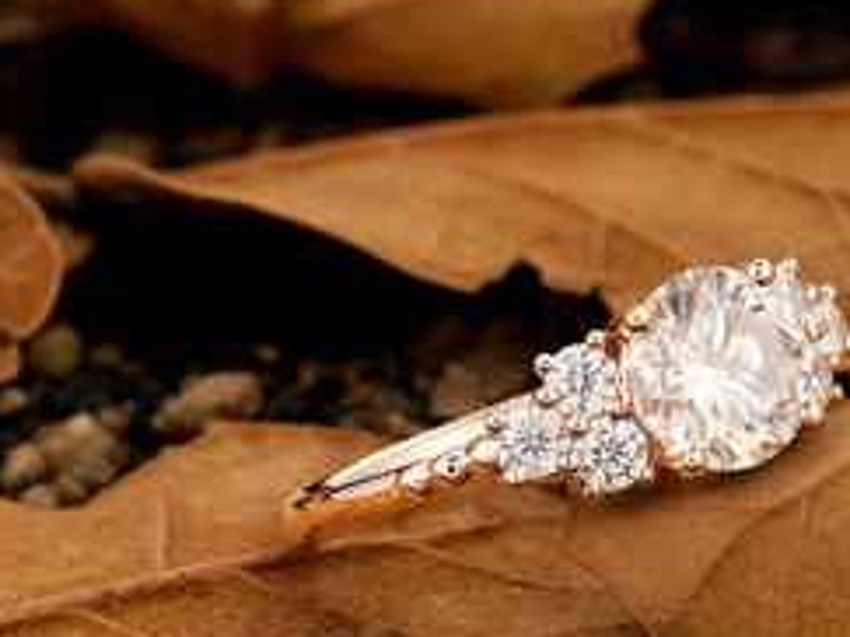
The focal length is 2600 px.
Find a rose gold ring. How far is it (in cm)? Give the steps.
Location: (624, 400)
Edge pixels: (295, 519), (841, 323)
Apparent span = sqrt((841 - 295)^2 + (519 - 323)^2) = 580 px
Actual span ≈ 1.8 cm
Distance = focal length * actual span / apparent span = 2600 * 1.8 / 580 = 8.1 cm
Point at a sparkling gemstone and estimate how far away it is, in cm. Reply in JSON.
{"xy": [718, 369], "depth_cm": 8.3}
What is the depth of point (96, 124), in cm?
10.3
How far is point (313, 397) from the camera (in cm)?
9.2
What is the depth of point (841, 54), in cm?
10.5
